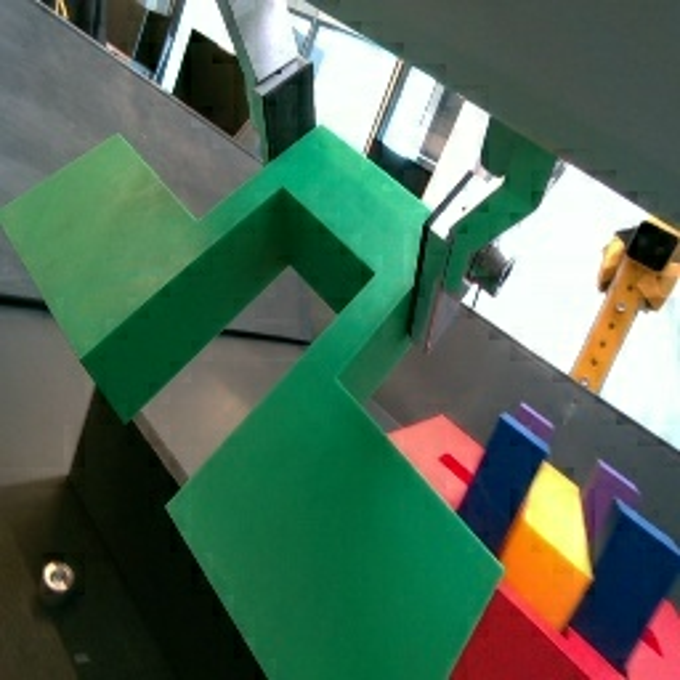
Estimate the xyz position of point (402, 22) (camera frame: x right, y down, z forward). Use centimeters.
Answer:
(1.7, -5.7, 9.9)

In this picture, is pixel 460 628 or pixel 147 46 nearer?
pixel 460 628

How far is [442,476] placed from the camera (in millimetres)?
300

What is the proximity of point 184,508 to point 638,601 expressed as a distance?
22.9 cm

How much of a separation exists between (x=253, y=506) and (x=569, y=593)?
7.01 inches

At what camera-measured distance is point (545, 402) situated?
48.8 cm

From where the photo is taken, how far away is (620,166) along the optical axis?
81 millimetres

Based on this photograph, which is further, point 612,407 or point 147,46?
point 147,46

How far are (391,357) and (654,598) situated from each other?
16.8 centimetres

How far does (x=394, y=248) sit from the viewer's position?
0.172m

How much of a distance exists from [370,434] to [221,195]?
427 mm

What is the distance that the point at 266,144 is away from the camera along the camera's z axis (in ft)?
0.659

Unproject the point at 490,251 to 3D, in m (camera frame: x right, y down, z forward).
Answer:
(0.057, -0.024, 0.151)

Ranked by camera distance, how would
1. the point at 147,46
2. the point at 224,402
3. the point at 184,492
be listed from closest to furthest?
1. the point at 184,492
2. the point at 224,402
3. the point at 147,46

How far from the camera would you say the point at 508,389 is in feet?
1.661

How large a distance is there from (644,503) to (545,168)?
1.459 ft

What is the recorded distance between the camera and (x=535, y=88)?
86 millimetres

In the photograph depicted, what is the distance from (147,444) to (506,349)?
1.497 feet

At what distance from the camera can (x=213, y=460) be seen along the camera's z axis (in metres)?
0.141

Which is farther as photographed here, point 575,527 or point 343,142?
point 575,527

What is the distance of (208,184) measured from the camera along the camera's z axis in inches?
19.23

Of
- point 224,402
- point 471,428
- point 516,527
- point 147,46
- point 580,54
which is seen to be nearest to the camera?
point 580,54

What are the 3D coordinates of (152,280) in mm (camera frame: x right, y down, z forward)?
(-72, -18, 166)
